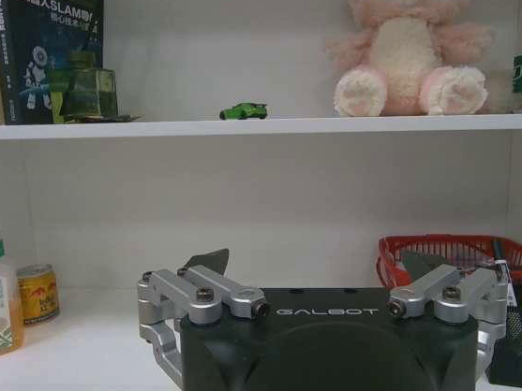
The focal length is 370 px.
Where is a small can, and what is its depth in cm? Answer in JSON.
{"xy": [37, 293], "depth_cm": 62.6}
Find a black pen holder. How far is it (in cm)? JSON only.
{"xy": [520, 340], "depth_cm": 45.4}
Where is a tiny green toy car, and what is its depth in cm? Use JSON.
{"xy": [244, 110], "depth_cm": 51.8}
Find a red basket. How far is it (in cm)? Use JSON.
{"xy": [464, 255], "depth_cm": 70.1}
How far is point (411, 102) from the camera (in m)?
0.54
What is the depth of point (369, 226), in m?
0.72
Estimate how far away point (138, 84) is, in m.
0.71
